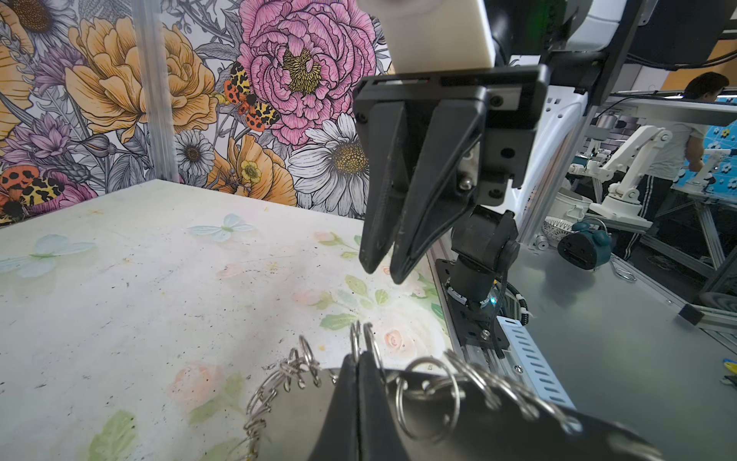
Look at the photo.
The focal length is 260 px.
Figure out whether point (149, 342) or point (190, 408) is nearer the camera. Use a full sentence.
From the camera's viewpoint, the closer of point (190, 408) and point (149, 342) is point (190, 408).
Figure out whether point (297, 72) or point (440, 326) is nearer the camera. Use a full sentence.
From the camera's viewpoint, the closer of point (440, 326) and point (297, 72) is point (440, 326).
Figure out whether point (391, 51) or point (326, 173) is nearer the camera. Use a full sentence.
From the camera's viewpoint, the closer of point (326, 173) and point (391, 51) is point (391, 51).
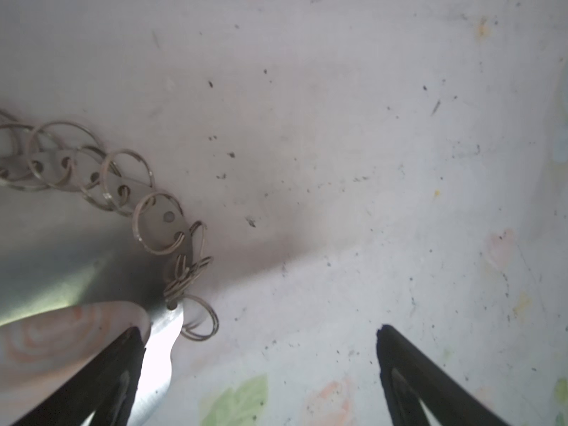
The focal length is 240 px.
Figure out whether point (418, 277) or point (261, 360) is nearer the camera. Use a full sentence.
From the camera's viewpoint, the closer of point (261, 360) and point (418, 277) is point (261, 360).
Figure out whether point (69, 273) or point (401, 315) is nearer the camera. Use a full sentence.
From the camera's viewpoint, the closer of point (401, 315) and point (69, 273) is point (69, 273).
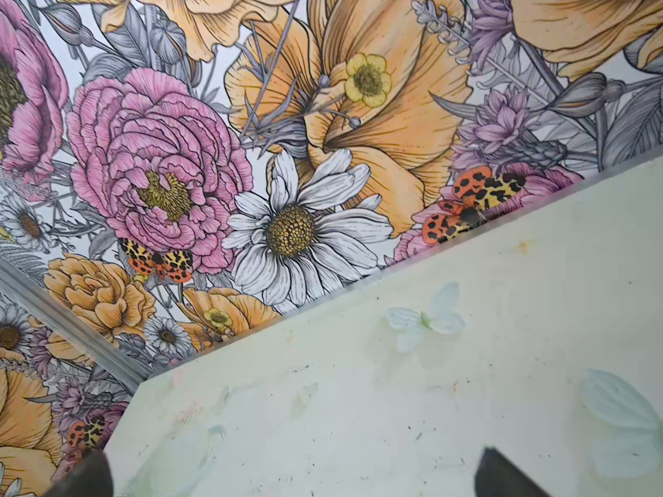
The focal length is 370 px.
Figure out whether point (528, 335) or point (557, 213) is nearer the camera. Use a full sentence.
From the camera's viewpoint, the closer of point (557, 213) and point (528, 335) is point (528, 335).
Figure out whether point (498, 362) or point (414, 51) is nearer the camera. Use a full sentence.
From the camera's viewpoint, the closer of point (414, 51) and point (498, 362) is point (498, 362).
